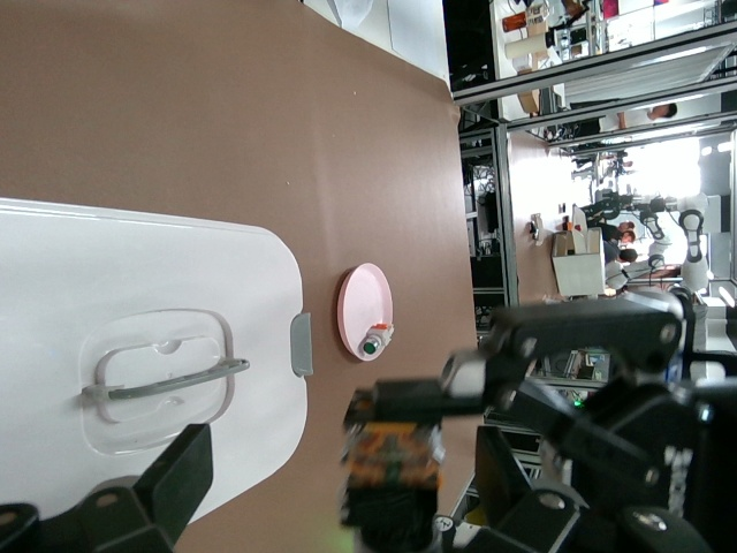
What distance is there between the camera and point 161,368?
0.324m

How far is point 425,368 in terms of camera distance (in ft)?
3.588

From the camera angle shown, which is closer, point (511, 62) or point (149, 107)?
point (149, 107)

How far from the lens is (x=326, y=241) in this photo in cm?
75.9

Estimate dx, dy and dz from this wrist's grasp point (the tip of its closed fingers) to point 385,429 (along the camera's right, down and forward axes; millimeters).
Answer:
(16, 1, 26)

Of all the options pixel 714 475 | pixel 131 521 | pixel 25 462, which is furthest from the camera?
pixel 25 462

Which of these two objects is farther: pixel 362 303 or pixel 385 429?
pixel 362 303

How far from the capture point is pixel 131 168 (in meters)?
0.467

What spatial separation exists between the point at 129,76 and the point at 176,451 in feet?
1.555

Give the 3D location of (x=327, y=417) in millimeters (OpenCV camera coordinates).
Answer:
(-75, 229, 749)

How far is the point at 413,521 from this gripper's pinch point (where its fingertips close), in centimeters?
5.4

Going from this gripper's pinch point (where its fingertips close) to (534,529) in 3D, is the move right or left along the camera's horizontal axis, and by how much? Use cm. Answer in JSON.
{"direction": "right", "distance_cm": 4.5}

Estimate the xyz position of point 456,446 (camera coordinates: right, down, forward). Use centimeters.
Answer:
(23.8, 46.5, 125.6)

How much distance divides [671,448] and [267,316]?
326 millimetres

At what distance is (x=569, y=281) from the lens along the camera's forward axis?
9.095 ft

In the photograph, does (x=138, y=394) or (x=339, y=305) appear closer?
(x=138, y=394)

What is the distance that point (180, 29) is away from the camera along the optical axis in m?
0.523

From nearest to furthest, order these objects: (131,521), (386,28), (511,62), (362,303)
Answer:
(131,521) → (362,303) → (386,28) → (511,62)

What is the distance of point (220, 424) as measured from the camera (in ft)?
1.210

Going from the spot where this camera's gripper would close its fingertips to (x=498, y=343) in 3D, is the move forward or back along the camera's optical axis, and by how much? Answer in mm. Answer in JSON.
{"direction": "forward", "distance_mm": 28}

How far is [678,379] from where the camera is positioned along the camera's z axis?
211mm

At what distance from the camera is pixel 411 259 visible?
1046 millimetres

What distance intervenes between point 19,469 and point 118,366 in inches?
2.89

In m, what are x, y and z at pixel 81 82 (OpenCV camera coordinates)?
(-0.279, -0.191, 0.425)

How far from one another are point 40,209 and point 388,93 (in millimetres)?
832

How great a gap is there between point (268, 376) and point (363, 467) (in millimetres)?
246

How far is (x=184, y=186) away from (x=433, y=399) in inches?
17.47
